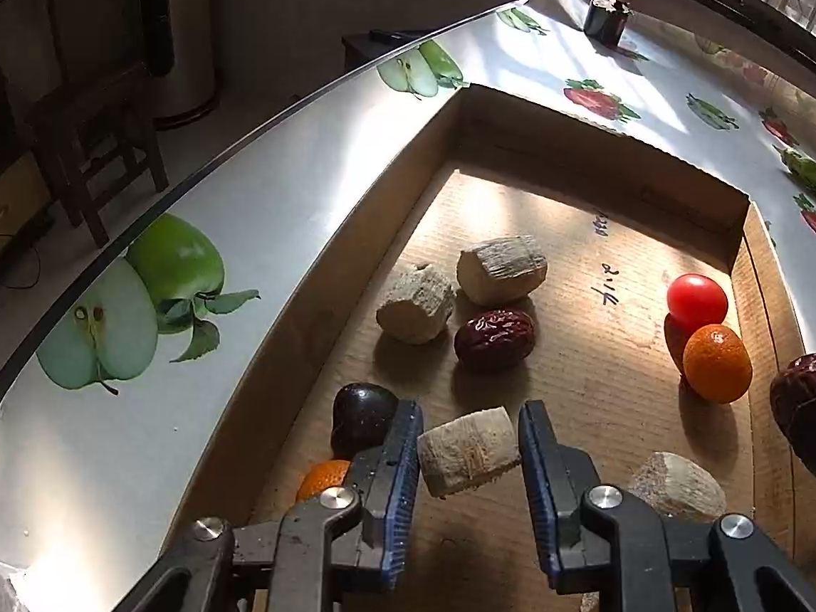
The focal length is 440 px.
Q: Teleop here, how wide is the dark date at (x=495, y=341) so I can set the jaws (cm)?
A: It's about 2.2 cm across.
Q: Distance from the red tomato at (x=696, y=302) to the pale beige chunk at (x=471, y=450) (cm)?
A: It comes to 14.0 cm.
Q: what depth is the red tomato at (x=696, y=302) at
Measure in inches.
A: 7.4 in.
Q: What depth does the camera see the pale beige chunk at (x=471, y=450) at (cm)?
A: It's roughly 10.4 cm from the lens.
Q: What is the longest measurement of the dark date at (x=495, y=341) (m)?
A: I'd guess 0.031 m.
